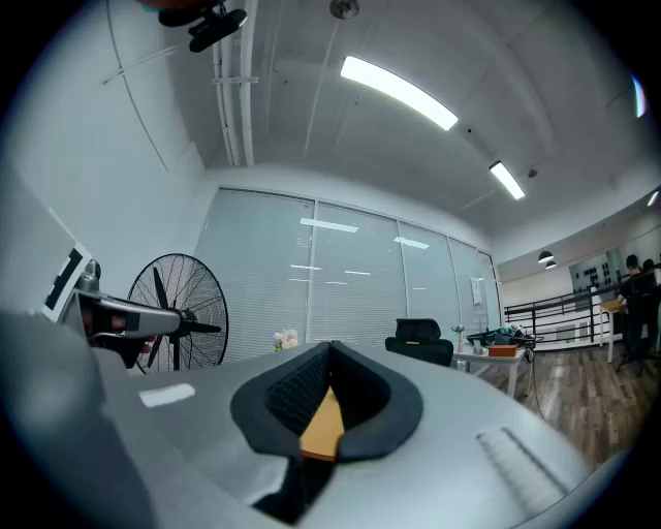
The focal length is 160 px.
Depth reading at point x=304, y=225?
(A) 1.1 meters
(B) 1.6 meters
(B) 1.6 meters

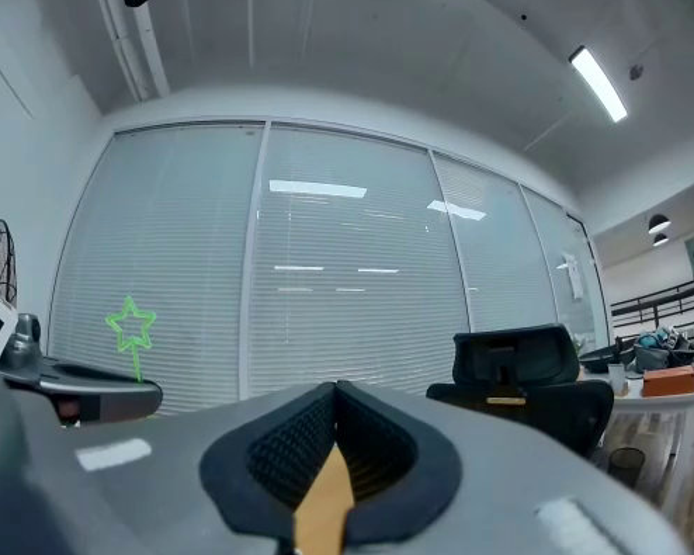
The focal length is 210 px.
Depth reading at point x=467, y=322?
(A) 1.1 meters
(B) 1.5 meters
(A) 1.1 meters

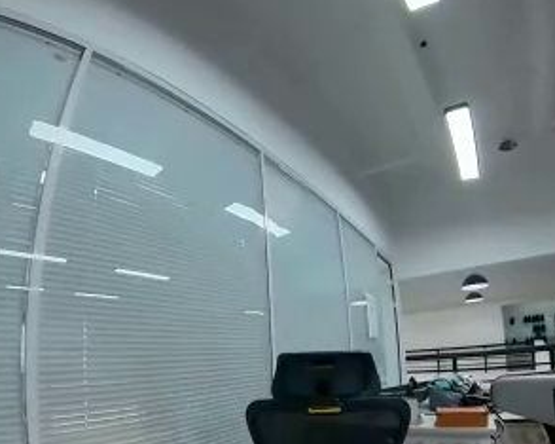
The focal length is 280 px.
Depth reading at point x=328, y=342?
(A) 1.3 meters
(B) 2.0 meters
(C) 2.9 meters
(B) 2.0 meters

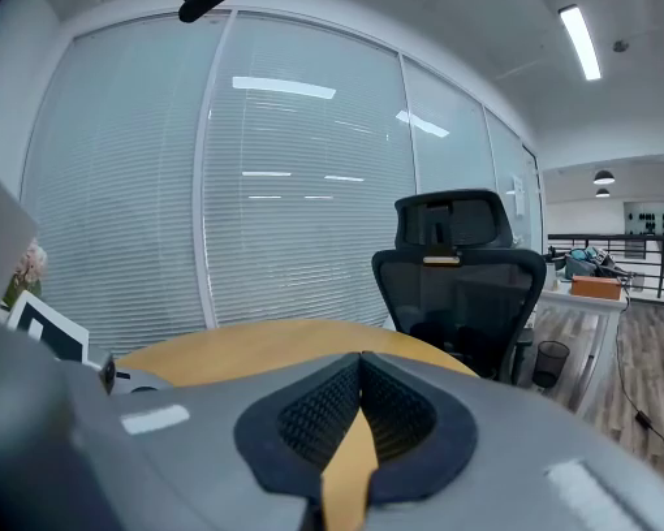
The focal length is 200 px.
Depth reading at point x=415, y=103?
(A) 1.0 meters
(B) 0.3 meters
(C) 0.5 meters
(A) 1.0 meters

